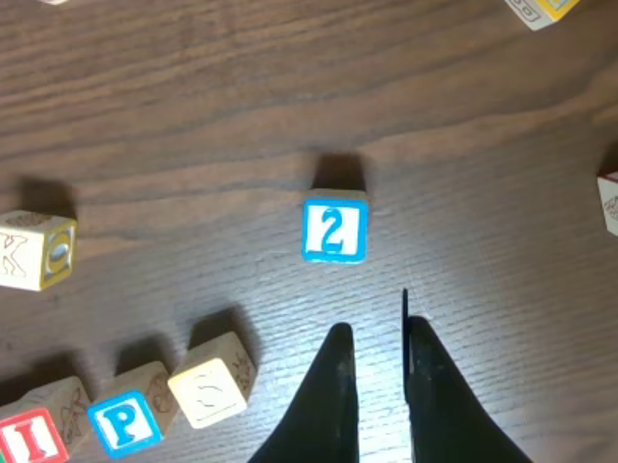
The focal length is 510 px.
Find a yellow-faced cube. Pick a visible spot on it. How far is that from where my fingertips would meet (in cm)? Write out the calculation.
Where the fingertips would meet: pixel (367, 364), depth ≈ 9.5 cm
Yellow-faced cube: pixel (25, 240), depth ≈ 23.6 cm
Forward = object depth − fingertip depth = 23.6 − 9.5 = 14.1 cm
Right of the fingertips ≈ -16.0 cm
Down from the fingertips ≈ -0.5 cm
Straight-line distance = √(forward² + right² + down²) = √(14.1² + (-16.0)² + (-0.5)²) = 21.3 cm
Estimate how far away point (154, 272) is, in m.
0.270
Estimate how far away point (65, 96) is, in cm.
25.7
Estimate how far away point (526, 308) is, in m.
0.277
